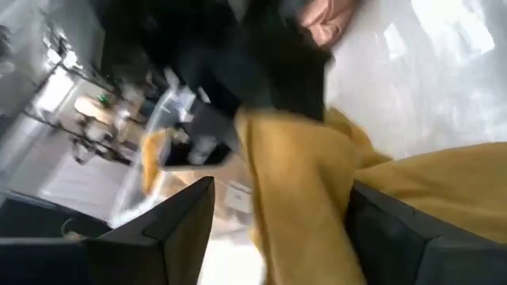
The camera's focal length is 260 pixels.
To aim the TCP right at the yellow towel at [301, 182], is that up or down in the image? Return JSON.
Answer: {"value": "up"}
